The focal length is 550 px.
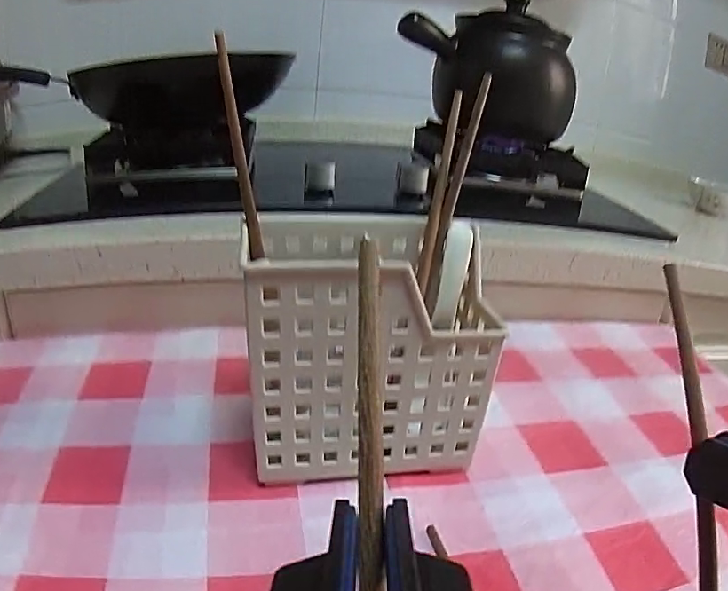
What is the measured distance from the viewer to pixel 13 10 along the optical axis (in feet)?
2.588

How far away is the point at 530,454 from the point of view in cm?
36.8

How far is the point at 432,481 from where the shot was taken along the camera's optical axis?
0.336m

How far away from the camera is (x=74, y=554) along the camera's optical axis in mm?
253

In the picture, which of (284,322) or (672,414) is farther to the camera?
(672,414)

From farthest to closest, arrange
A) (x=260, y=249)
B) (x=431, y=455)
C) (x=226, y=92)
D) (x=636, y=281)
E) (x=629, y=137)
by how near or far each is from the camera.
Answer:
(x=629, y=137) → (x=636, y=281) → (x=431, y=455) → (x=260, y=249) → (x=226, y=92)

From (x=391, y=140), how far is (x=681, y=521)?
33.47 inches

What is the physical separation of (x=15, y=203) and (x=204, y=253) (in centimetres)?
32.0

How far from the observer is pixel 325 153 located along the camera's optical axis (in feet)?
2.757

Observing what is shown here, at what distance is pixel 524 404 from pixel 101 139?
0.573 metres

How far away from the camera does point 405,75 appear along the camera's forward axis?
1004 millimetres

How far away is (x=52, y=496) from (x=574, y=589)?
323 millimetres

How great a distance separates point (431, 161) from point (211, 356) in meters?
0.464

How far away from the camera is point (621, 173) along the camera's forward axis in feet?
3.760

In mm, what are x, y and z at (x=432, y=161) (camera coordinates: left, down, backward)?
(-98, -198, -780)

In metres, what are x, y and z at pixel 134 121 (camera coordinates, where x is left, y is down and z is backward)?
(0.285, -0.229, -0.627)

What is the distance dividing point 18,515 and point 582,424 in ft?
1.367

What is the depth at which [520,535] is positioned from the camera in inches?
11.64

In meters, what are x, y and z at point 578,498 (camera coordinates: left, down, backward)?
(-0.144, 0.131, -0.327)

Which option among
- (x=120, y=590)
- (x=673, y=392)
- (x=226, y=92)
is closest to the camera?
(x=120, y=590)

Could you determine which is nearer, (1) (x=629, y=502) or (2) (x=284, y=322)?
(2) (x=284, y=322)

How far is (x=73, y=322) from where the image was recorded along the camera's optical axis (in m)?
0.476

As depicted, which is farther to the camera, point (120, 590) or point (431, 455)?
point (431, 455)
